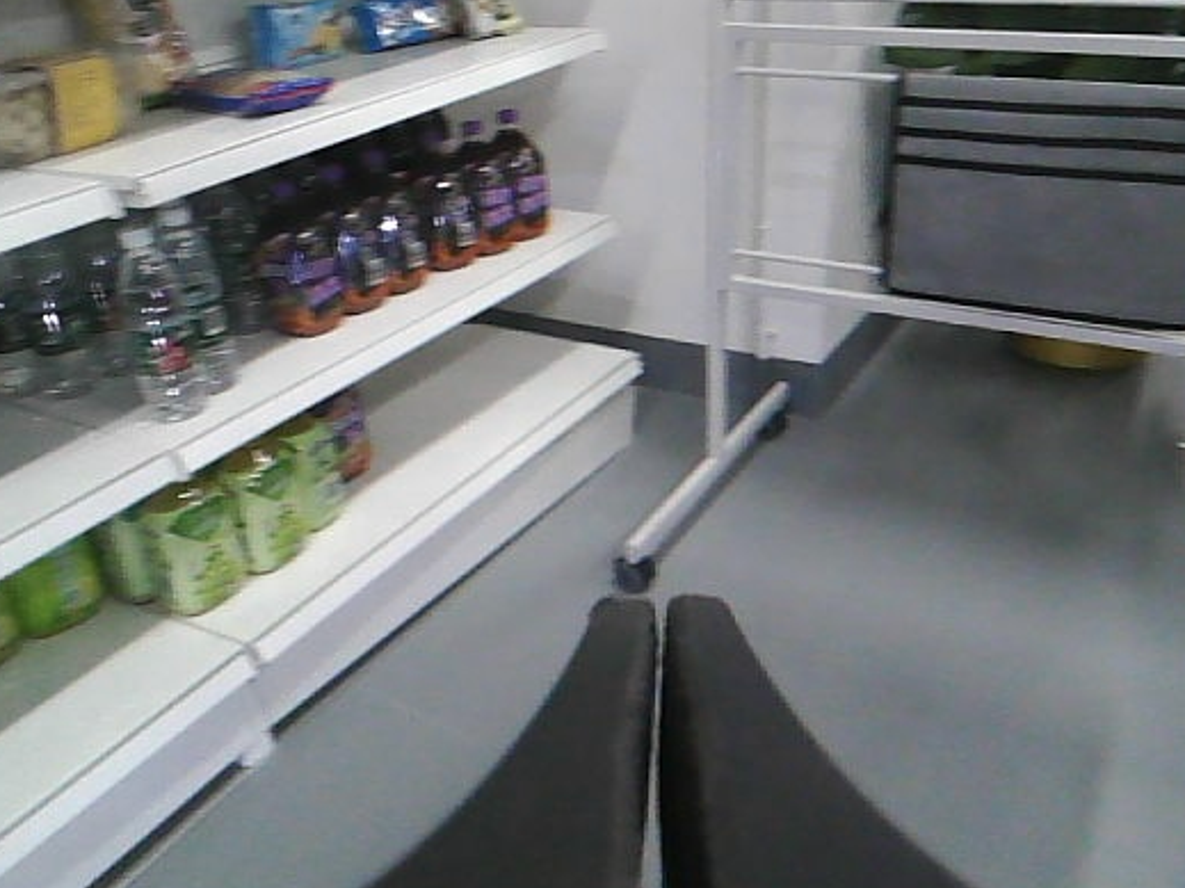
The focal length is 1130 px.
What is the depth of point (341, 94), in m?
1.398
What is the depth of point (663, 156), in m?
2.047
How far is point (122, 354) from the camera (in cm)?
139.3
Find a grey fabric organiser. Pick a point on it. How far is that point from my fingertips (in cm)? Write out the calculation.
Where the fingertips would meet: pixel (657, 677), depth ≈ 12.0 cm
Grey fabric organiser: pixel (1044, 195), depth ≈ 139.3 cm
Forward = object depth - fingertip depth = 139.3 - 12.0 = 127.3 cm
Right of the fingertips ≈ 47.8 cm
Down from the fingertips ≈ -27.7 cm
Distance = √(forward² + right² + down²) = √(127.3² + 47.8² + (-27.7)²) = 138.8 cm
